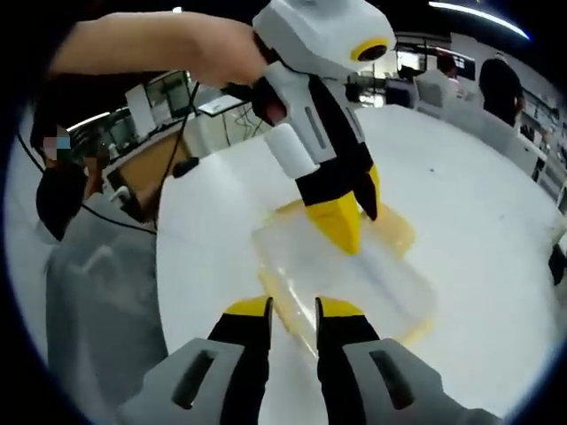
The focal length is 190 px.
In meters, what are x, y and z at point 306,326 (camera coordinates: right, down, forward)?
(0.015, 0.119, 0.176)

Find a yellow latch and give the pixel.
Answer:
(395, 231)

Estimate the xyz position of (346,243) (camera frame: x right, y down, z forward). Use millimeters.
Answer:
(37, 19, 121)

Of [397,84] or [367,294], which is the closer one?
[367,294]

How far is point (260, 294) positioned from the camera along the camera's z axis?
0.211 meters

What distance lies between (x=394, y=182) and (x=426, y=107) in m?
1.703

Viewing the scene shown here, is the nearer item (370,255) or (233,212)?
(370,255)

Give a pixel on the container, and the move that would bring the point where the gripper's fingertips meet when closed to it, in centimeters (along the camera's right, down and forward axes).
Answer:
[355, 274], offset (6.6, 1.7, 8.3)

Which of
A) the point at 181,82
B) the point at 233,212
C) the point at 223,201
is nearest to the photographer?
the point at 233,212

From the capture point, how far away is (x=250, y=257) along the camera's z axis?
0.831ft

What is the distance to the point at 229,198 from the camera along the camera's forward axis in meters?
0.361

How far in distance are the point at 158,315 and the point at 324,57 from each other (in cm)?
36.4

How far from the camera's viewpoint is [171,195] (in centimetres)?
42.5

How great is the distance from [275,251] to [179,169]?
0.434m

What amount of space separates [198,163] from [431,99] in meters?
2.016

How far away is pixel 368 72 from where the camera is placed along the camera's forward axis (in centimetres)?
369.5

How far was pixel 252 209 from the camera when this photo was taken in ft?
1.067

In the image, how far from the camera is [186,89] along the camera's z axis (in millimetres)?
3272

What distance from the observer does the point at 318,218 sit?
12.0cm
